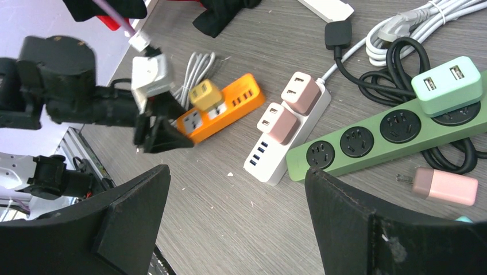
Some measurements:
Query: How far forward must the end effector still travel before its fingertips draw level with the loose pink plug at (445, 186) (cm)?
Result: about 2.9 cm
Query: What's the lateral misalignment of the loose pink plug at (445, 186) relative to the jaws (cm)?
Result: right: 19.1 cm
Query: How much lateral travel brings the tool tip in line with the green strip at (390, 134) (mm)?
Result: right: 158 mm
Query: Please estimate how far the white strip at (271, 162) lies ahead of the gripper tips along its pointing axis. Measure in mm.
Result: about 114 mm
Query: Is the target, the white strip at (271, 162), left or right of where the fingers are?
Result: right
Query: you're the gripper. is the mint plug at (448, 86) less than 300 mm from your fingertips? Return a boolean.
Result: true
